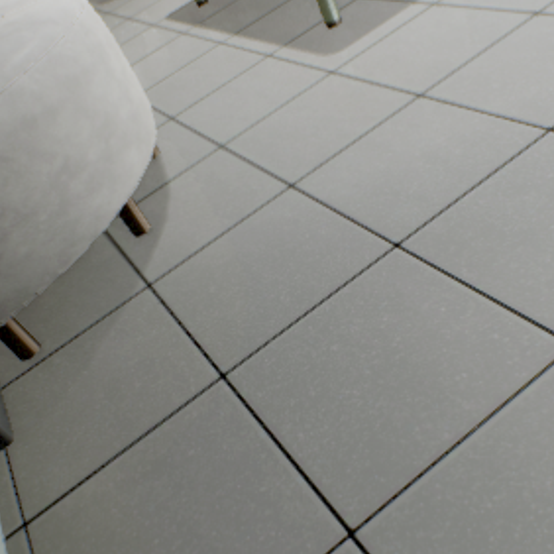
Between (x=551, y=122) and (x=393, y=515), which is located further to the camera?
(x=551, y=122)

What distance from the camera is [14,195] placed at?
1.55 meters

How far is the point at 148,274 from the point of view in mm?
1815

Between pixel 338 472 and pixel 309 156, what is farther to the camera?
pixel 309 156

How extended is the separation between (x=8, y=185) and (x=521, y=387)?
48.2 inches

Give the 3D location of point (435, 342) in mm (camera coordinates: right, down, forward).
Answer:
(308, 130, 1195)

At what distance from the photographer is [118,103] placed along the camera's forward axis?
185cm

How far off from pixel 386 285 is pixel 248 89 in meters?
1.45

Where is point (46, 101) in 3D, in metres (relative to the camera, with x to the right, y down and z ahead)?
(-0.56, -0.42, 1.61)

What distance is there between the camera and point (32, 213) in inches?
62.3

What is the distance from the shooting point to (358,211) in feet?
5.35

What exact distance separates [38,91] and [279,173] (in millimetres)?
700

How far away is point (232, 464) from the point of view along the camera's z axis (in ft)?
3.84

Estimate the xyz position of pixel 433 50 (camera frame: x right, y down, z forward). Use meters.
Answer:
(0.53, -0.76, 2.16)

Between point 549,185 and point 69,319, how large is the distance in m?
1.30

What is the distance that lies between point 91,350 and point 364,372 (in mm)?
781

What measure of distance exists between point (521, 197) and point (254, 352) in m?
0.70

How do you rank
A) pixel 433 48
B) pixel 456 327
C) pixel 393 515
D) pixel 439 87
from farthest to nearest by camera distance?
pixel 433 48, pixel 439 87, pixel 456 327, pixel 393 515

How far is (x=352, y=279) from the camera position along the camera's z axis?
1.43 m

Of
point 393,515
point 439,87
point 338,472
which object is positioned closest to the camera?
point 393,515

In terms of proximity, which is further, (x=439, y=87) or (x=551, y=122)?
(x=439, y=87)

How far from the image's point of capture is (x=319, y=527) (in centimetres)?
100

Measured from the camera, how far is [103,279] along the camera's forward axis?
1.89 metres
